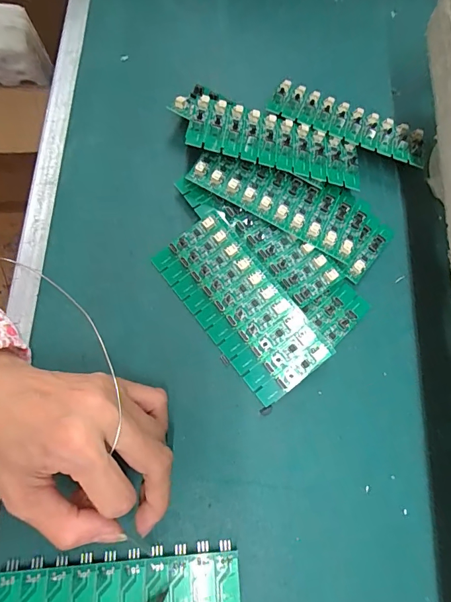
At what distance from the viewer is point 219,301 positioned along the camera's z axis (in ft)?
0.918

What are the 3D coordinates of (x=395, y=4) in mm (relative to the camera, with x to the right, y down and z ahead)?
(182, -316, 408)

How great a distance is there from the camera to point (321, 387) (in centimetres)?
27.5

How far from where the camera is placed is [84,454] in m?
0.184

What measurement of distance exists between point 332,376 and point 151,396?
129mm

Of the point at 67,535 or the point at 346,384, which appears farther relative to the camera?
the point at 346,384

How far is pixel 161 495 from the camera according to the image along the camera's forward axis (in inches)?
8.31

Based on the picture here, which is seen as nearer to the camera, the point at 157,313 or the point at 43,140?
the point at 157,313

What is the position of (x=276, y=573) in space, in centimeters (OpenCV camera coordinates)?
(3.2, 16.9, 23.7)

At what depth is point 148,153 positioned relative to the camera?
0.323 metres

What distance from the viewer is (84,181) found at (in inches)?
12.09

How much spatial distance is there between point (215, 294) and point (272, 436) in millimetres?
108

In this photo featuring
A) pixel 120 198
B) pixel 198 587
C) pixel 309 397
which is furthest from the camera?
pixel 120 198

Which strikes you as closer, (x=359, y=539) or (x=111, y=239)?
(x=359, y=539)

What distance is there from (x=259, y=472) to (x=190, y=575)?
0.233ft

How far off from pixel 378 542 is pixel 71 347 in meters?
0.241

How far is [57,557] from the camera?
22.7 centimetres

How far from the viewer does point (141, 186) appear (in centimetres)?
31.2

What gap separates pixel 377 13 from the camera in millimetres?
403

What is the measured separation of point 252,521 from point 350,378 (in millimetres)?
118

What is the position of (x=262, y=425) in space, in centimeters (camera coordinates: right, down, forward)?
(2.6, 8.6, 26.4)

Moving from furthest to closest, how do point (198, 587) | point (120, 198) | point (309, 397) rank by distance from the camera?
1. point (120, 198)
2. point (309, 397)
3. point (198, 587)

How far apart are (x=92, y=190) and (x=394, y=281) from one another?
0.252 m
